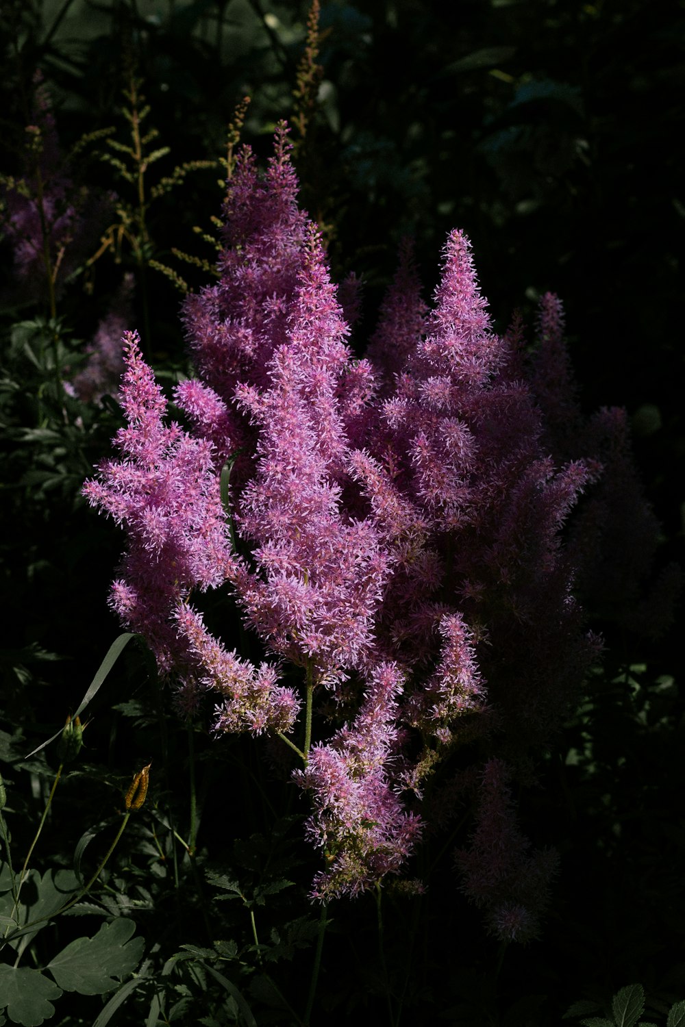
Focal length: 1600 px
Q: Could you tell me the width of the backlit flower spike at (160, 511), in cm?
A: Probably around 6.6 centimetres.
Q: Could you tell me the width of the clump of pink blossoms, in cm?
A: Probably around 26.5 centimetres.
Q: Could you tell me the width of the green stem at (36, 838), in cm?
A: Probably around 0.2 centimetres.
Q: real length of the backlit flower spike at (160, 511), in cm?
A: Best guess, 17.3 centimetres.
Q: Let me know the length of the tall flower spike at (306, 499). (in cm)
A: Somewhere around 22.7 centimetres.
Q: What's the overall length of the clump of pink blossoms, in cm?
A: It measures roughly 43.6 centimetres.
